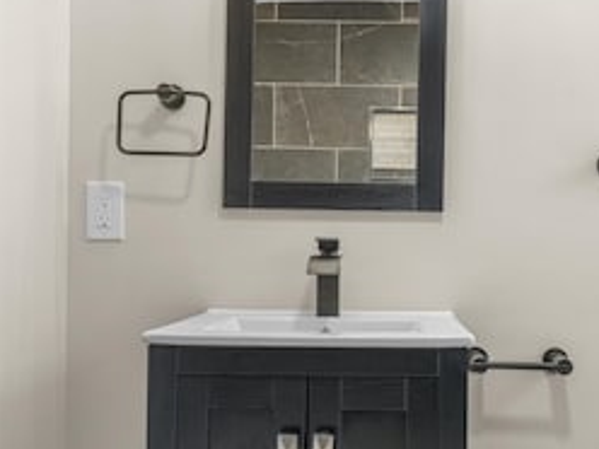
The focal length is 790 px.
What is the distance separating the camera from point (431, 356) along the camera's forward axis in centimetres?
129

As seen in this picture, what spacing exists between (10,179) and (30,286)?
22cm

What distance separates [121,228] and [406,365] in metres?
0.78

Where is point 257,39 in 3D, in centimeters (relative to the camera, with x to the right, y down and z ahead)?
(-9, -40, 176)

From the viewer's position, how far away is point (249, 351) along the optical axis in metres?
1.32

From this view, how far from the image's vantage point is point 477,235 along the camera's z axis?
66.9 inches

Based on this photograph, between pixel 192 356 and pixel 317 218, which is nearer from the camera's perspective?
pixel 192 356

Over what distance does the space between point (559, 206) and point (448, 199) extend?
0.80 feet

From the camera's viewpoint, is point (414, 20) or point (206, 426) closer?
point (206, 426)

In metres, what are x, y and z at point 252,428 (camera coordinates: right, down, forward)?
(-0.08, 0.34, 1.32)

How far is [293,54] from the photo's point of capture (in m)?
1.75

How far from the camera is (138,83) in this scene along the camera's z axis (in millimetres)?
1797

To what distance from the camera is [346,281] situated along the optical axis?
1727 millimetres

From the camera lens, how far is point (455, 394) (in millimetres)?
1281

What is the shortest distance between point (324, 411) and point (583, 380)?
2.25 feet

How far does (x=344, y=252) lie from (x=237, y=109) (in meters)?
0.39

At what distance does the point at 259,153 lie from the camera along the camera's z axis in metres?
1.75

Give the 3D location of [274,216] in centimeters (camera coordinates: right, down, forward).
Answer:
(-5, -2, 175)

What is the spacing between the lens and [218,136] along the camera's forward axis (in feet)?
5.79

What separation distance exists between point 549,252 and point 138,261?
35.7 inches
